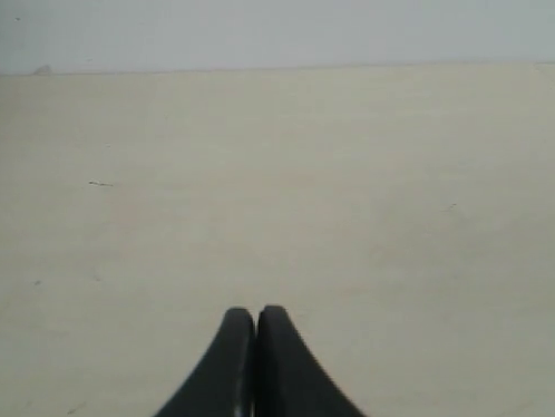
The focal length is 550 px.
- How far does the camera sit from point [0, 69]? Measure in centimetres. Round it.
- 64 cm.
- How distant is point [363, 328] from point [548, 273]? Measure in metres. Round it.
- 0.14 m.
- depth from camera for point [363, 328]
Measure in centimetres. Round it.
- 34 cm.
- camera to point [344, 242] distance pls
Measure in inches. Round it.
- 16 in.
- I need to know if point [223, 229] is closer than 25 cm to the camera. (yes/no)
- No.
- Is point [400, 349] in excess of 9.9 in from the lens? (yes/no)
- Yes.
